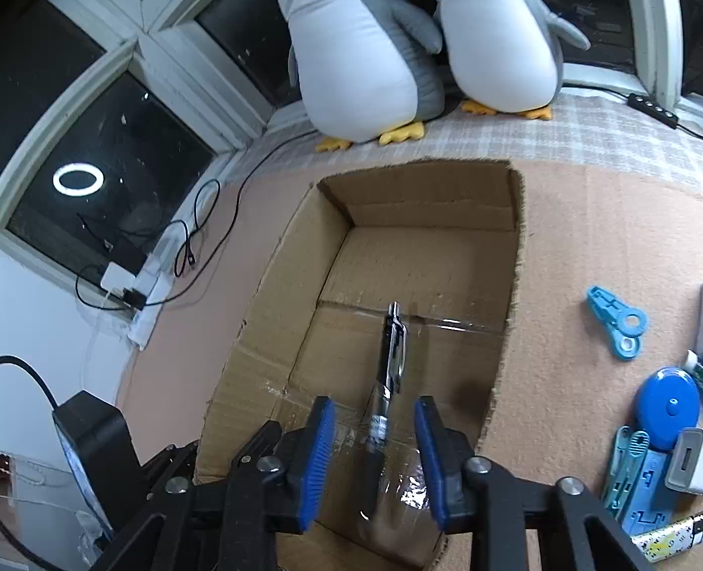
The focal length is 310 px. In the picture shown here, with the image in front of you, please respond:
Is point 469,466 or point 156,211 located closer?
point 469,466

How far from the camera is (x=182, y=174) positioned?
21.50 inches

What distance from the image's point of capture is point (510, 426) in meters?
0.15

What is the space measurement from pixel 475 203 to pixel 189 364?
34.8cm

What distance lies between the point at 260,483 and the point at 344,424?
14.4cm

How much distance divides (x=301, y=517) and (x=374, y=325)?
0.17m

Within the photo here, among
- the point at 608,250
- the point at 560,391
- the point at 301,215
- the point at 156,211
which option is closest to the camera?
the point at 560,391

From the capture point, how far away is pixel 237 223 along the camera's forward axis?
1.410ft

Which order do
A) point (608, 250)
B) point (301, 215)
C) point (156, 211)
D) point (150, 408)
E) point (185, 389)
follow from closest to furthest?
point (608, 250)
point (301, 215)
point (185, 389)
point (150, 408)
point (156, 211)

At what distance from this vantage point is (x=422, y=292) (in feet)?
0.72

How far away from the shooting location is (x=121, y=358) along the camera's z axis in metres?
0.42

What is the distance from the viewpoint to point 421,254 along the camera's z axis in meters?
0.24

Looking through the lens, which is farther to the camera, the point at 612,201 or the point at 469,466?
the point at 612,201

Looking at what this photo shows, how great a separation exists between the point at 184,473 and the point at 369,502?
13.5 centimetres

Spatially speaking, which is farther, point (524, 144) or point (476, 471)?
point (524, 144)

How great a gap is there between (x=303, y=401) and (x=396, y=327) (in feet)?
0.30

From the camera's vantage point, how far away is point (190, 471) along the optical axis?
17.8 cm

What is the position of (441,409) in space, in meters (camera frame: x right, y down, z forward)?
(0.055, 0.075, 0.174)

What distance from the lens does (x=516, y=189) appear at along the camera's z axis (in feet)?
0.56

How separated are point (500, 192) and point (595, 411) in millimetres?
152

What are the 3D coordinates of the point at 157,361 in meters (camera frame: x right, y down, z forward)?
(-0.285, 0.100, 0.382)

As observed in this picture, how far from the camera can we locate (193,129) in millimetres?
532

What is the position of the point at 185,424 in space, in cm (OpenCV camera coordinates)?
(-19.1, 14.9, 29.2)
